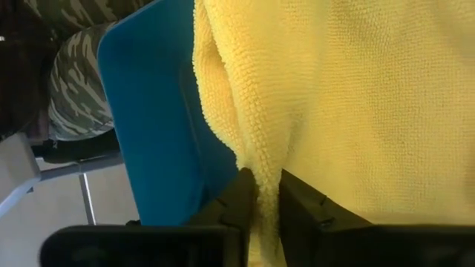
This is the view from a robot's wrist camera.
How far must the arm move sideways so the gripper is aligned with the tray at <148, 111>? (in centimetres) 7.2cm left
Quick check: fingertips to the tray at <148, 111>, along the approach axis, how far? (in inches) about 2.5in
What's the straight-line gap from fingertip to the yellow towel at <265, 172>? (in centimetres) about 2.1cm
